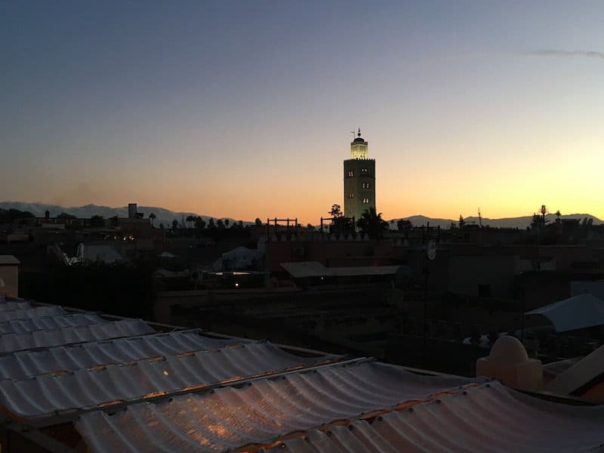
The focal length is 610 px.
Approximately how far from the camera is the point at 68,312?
40.6 ft

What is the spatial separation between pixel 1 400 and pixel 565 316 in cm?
1414

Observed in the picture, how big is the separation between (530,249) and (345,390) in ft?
99.1

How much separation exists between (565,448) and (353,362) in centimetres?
255

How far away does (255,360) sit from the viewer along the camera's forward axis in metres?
7.21

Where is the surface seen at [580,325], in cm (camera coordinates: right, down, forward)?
(706, 251, 1547)

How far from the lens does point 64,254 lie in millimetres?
34000

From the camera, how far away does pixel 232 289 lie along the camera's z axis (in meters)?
27.4

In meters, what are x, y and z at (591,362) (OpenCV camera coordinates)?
(2.90, 1.36, 6.12)

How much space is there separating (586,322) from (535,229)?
34.4 m

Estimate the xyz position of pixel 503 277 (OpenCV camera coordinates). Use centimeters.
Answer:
(981, 249, 2983)

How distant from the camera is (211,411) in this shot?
197 inches

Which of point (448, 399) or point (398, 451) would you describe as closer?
point (398, 451)

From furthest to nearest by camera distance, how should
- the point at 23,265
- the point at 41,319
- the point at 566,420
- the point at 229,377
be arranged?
1. the point at 23,265
2. the point at 41,319
3. the point at 229,377
4. the point at 566,420

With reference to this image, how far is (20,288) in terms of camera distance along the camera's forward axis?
79.6 ft

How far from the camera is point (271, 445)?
395cm

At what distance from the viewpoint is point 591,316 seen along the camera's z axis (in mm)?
15734

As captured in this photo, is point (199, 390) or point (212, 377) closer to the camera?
point (199, 390)

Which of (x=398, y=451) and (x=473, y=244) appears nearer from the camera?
(x=398, y=451)

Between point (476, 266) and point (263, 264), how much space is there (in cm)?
1304

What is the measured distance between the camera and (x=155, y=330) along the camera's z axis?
998 cm

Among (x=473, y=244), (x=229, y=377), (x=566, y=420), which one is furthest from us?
(x=473, y=244)

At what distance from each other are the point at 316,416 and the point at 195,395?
105 centimetres
